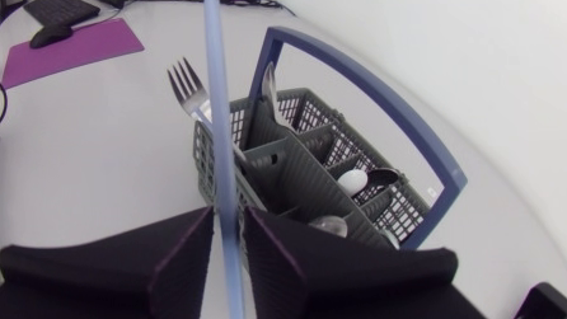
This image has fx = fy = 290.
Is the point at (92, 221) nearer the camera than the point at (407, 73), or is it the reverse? the point at (92, 221)
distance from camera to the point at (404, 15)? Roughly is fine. 63 centimeters
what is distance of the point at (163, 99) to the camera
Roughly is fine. 45 centimeters
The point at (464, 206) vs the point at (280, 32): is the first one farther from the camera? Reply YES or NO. YES
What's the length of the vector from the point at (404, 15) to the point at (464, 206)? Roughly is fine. 48 centimeters
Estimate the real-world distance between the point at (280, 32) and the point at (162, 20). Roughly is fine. 62 centimeters
